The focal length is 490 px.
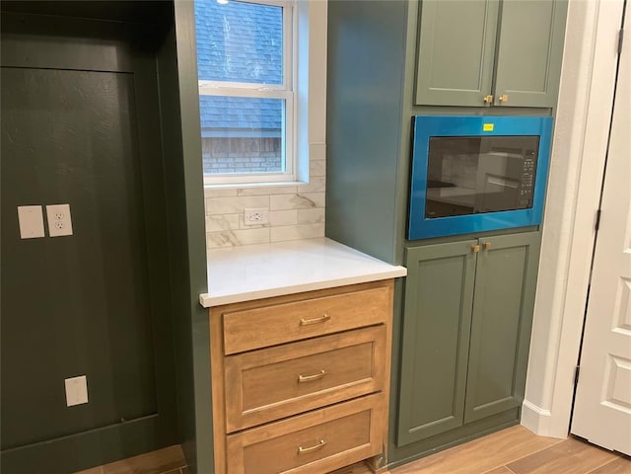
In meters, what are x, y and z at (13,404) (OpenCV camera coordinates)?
(-1.21, 0.67, 1.98)

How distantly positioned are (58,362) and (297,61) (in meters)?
1.70

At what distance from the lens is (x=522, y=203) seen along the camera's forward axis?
2.17 meters

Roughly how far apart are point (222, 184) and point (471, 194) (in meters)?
1.11

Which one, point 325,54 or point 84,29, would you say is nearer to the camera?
point 84,29

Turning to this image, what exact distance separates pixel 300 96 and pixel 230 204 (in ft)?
2.08

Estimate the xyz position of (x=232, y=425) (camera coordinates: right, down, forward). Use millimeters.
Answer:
(-296, 667, 1749)

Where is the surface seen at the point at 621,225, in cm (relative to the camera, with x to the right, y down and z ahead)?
(131, -5, 212)

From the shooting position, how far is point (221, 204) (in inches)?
86.4

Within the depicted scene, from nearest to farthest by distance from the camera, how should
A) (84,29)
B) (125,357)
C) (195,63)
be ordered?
(195,63), (84,29), (125,357)

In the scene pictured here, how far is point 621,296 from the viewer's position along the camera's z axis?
7.07 ft

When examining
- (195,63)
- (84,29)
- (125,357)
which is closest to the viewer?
(195,63)

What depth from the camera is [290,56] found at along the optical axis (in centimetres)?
235

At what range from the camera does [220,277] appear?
5.88ft

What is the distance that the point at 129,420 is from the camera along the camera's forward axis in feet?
7.22

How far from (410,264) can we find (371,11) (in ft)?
3.32

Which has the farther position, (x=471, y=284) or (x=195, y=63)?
(x=471, y=284)

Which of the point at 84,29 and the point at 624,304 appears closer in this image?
the point at 84,29

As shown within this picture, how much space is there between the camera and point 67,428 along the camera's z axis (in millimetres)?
2098

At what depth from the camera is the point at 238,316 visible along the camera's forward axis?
65.6 inches

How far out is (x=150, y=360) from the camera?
2.19 meters

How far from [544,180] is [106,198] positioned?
1.88 metres

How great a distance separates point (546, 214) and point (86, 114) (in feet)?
6.57
